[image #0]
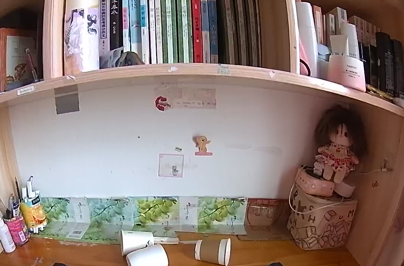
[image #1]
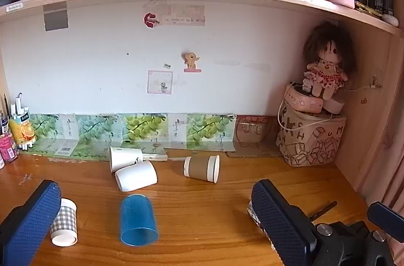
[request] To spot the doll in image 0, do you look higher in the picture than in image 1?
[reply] no
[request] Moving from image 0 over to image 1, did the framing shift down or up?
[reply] down
